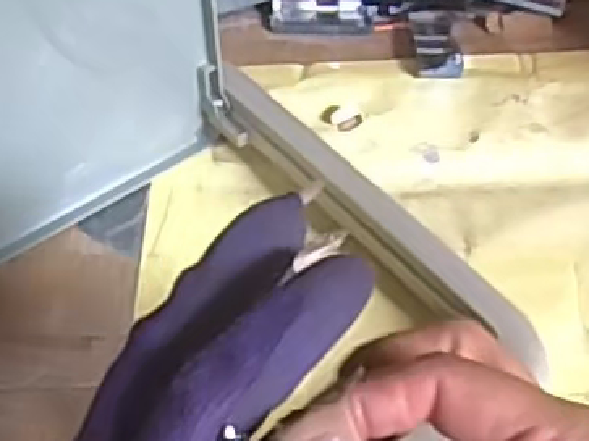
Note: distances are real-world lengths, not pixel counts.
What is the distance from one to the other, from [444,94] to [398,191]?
0.199 feet

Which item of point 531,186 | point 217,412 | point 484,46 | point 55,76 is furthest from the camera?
point 484,46

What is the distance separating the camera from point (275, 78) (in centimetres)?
52.0

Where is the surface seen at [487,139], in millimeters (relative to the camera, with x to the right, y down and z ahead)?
(93, -39, 486)

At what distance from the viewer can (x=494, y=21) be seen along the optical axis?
538 millimetres

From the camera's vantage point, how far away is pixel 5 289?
432mm

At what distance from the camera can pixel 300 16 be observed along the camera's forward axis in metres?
0.56

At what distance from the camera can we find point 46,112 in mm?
429

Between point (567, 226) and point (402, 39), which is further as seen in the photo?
point (402, 39)

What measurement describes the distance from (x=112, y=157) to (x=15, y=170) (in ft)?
0.17

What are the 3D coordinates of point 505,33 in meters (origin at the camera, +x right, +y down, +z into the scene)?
(0.111, -0.099, 0.535)

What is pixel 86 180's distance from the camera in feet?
1.54

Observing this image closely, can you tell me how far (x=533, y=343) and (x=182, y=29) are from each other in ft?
0.67

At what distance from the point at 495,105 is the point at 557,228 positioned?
7.8 centimetres

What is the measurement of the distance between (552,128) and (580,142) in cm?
1.5

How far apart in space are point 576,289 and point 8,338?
24.1 centimetres

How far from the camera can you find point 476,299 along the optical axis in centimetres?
38.9

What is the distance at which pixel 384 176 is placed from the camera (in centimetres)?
48.0

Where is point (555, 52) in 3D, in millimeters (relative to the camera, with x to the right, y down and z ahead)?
(134, -86, 521)

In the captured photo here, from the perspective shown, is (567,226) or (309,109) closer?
(567,226)

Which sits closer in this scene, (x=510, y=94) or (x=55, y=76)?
(x=55, y=76)

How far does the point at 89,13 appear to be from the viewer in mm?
410

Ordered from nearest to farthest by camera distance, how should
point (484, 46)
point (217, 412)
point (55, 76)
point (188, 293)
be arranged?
point (217, 412)
point (188, 293)
point (55, 76)
point (484, 46)
